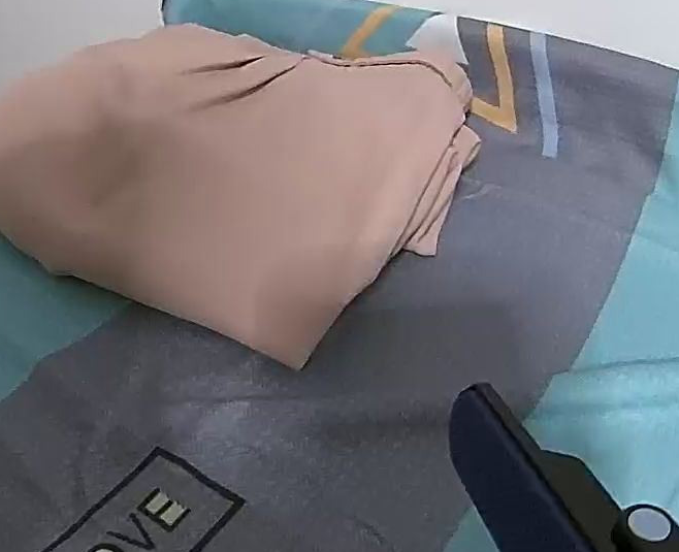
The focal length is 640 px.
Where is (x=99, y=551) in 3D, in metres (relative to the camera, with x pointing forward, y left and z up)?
(0.170, 0.068, -0.085)

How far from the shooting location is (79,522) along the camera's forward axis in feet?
0.580

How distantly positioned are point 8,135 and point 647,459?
0.338m

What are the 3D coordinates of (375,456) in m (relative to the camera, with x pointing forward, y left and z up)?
(0.199, -0.013, -0.057)

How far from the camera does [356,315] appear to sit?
246 mm

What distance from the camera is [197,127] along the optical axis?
0.280 meters

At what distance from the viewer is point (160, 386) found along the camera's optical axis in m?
0.219

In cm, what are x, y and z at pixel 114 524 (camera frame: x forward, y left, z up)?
(17.8, 6.6, -7.8)

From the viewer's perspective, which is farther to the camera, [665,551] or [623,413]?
[623,413]

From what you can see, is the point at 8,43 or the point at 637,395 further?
the point at 8,43

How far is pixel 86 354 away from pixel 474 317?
15.0 centimetres

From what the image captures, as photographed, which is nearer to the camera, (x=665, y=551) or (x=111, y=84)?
(x=665, y=551)

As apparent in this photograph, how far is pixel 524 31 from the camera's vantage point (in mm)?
343

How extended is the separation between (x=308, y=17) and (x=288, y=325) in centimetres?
27.7

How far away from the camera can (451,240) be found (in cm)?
27.9

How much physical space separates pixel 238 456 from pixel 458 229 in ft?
0.476

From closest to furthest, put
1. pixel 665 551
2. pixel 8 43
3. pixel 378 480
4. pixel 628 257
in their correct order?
1. pixel 665 551
2. pixel 378 480
3. pixel 628 257
4. pixel 8 43

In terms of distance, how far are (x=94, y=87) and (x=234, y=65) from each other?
3.10 inches

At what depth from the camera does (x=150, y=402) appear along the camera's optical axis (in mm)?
213

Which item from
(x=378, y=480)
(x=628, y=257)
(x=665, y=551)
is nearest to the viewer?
(x=665, y=551)

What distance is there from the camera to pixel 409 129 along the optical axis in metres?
0.274

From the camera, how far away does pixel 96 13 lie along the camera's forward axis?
57.7 centimetres

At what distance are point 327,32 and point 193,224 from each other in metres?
0.225
